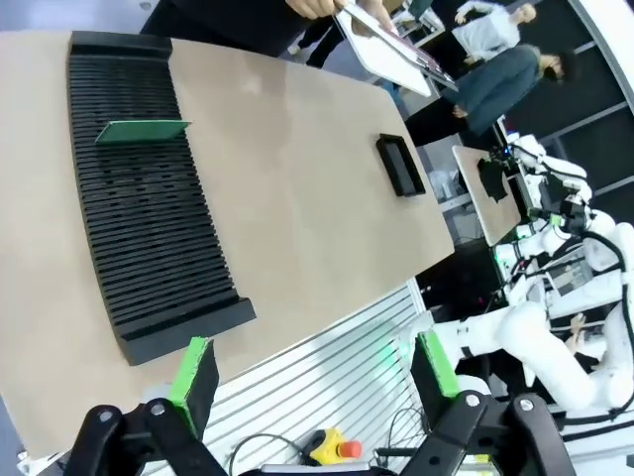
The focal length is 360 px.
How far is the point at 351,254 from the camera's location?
2.407 ft

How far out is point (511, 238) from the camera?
2.309 m

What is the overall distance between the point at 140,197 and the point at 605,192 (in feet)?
16.135

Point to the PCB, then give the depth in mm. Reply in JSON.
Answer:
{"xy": [144, 132], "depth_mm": 431}

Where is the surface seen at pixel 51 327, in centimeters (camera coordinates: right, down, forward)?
(-29.4, 9.3, 31.3)

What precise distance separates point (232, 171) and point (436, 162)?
2.886m

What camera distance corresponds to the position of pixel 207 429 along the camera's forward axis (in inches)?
21.56

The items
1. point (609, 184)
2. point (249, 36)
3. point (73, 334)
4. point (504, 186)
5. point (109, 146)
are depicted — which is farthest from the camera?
point (609, 184)

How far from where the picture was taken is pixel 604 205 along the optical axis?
348.7 centimetres

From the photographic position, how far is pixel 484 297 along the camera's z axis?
2063mm

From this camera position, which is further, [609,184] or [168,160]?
[609,184]

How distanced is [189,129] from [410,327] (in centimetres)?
84.1

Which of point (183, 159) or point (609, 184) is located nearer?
point (183, 159)

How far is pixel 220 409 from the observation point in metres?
0.581

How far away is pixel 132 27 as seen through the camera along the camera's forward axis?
1.460 m

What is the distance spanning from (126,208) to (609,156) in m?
4.907

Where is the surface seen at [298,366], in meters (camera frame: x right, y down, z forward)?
(-0.038, 0.262, 0.736)

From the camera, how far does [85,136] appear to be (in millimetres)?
390
